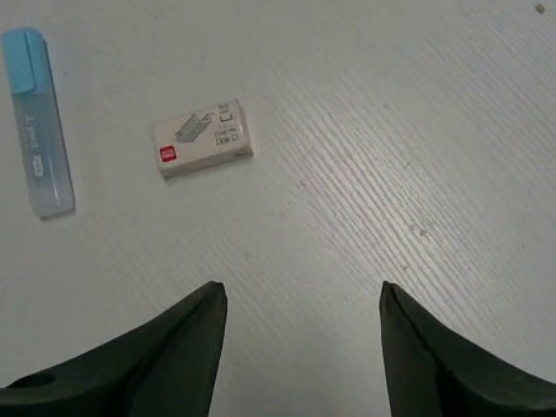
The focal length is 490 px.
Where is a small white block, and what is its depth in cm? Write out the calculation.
Location: (204, 139)
Edge pixels: (154, 151), (246, 126)
Apparent size = sqrt((246 - 154)^2 + (151 - 126)^2) = 95 px
True size ≈ 5.4 cm
Distance from the camera = focal length * true size / apparent size = 490 * 5.4 / 95 = 27.9 cm
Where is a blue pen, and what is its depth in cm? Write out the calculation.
Location: (26, 61)
Edge pixels: (21, 29), (54, 213)
Apparent size = sqrt((54 - 21)^2 + (213 - 29)^2) = 187 px
True size ≈ 11.6 cm
Distance from the camera = focal length * true size / apparent size = 490 * 11.6 / 187 = 30.4 cm
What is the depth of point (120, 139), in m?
0.297
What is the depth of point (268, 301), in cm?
28.1
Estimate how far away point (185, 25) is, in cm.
30.6
